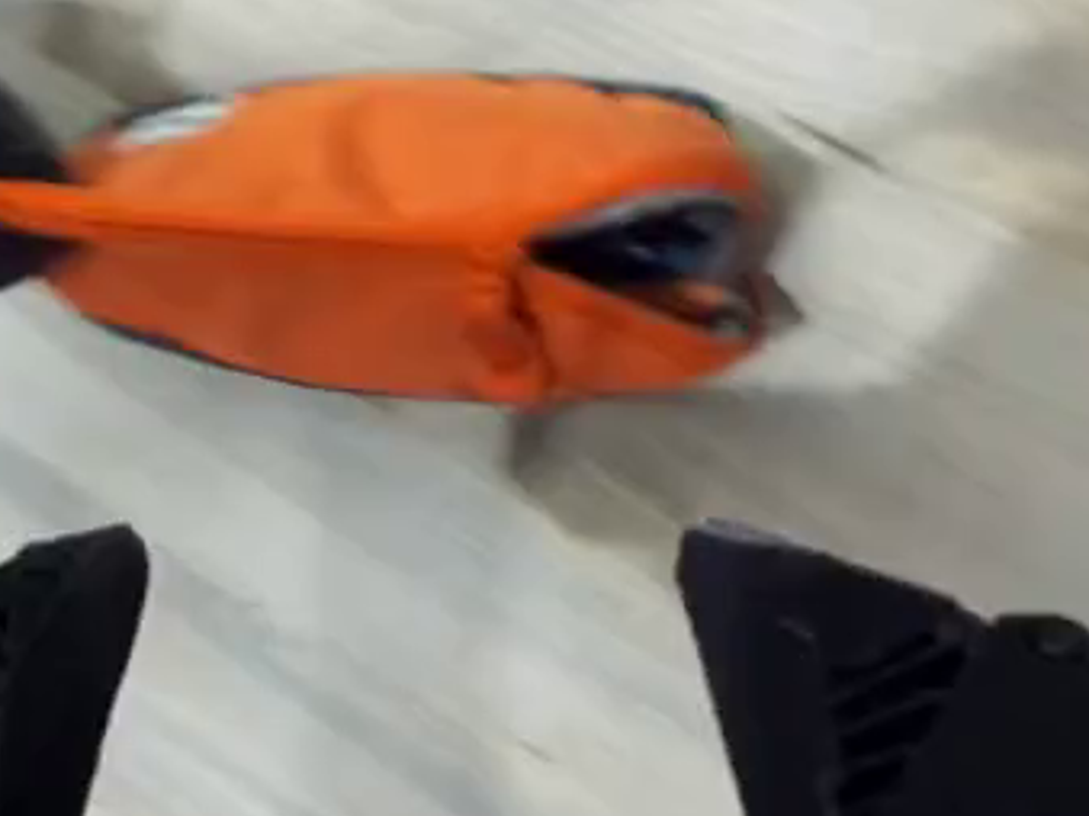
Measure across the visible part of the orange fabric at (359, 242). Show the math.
True size ≈ 8.3 cm
Endpoints: (350, 386), (370, 78)
Apparent size = √((370 - 350)² + (386 - 78)²) = 309 px
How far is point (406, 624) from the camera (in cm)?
40.1
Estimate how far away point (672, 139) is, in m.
0.27
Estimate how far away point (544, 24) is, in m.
0.34
